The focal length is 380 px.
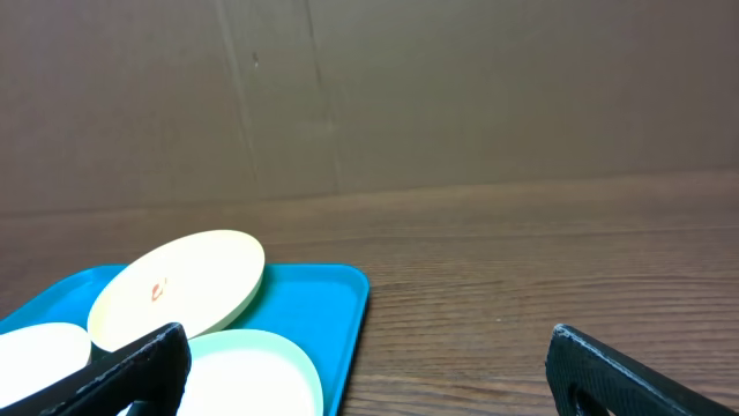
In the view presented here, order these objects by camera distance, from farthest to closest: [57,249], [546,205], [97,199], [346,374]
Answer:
[97,199] → [57,249] → [546,205] → [346,374]

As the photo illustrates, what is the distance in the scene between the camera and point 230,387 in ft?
1.004

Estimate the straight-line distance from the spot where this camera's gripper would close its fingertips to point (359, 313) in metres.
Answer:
0.269

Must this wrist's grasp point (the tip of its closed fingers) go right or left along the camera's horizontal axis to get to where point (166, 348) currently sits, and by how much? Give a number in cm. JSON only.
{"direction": "left", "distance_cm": 4.6}

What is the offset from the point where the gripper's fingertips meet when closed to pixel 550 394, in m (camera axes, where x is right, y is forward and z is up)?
(0.132, 0.172, -0.100)

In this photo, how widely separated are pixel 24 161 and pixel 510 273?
0.908m

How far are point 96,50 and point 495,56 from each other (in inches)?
25.11

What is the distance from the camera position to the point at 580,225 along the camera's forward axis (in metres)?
0.457

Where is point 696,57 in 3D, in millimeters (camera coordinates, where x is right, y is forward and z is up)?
(434, 487, 196)

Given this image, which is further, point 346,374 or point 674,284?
point 674,284

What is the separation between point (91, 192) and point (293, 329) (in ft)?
2.059

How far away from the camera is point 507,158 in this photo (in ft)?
1.915

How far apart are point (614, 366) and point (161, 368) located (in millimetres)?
94

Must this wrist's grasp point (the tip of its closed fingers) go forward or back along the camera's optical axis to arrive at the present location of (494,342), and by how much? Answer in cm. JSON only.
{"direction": "forward", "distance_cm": 22.2}

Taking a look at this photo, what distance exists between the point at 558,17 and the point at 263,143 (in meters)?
0.476

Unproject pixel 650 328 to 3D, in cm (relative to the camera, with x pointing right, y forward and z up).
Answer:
(23.4, 30.5, -10.0)

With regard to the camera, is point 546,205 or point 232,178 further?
point 232,178

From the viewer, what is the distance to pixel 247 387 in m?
0.303

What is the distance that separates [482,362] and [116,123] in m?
0.709

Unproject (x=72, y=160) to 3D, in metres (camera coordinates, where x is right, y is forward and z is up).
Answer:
(-0.566, 0.714, 0.090)

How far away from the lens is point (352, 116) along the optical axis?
1.948ft

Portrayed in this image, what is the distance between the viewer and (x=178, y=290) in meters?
0.431

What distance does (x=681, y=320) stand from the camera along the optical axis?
0.309m

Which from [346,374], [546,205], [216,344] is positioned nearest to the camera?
[346,374]

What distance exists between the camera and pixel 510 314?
1.120 feet

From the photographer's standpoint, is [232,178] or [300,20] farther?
[232,178]

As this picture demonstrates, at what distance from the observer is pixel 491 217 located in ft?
1.659
